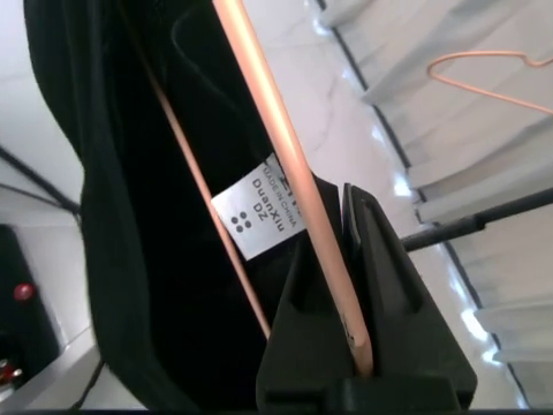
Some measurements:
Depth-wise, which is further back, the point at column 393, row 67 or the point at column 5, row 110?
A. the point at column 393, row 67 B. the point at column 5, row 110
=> A
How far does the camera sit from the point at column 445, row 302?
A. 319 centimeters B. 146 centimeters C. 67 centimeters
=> B
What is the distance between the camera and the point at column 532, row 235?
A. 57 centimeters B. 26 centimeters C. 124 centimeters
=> C
